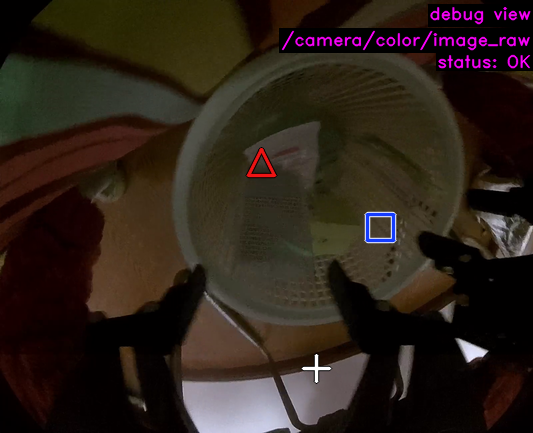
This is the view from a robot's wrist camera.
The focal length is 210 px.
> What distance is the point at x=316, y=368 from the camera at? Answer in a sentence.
The point at x=316, y=368 sits about 66cm away.
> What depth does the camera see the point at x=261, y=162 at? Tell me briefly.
About 22cm.
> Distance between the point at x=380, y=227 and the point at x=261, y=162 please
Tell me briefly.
approx 16cm
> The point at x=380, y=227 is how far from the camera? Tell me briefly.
22cm.
